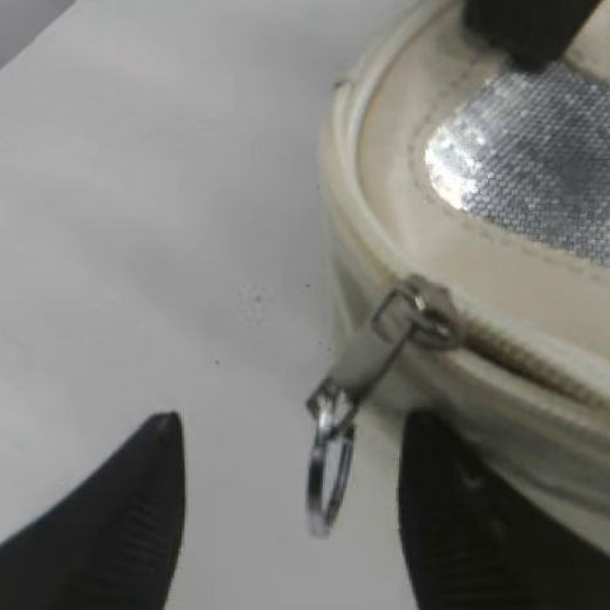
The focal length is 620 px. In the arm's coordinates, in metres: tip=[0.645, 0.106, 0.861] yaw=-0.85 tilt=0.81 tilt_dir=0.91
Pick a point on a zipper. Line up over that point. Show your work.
Zipper: at (530, 355)
Going straight down, the gripper lands at: (346, 514)
Error right in the image ~ 0.039 m
Error up in the image ~ 0.010 m
Image right, in the arm's axes = (cos(yaw), sin(yaw)) = (cos(-0.85), sin(-0.85)) = (0.660, -0.751)
Image up, in the arm's axes = (-sin(yaw), cos(yaw)) = (0.751, 0.660)
Move = error right * image right + error up * image up = 0.039 * (0.660, -0.751) + 0.010 * (0.751, 0.660) = (0.033, -0.023) m
New position = tip + move = (0.645, 0.106) + (0.033, -0.023) = (0.678, 0.083) m
Distance to move = sqrt(0.033**2 + (-0.023)**2) = 0.040 m
Lined up before the move (within 0.02 m)? 0.040 >= 0.02, so no
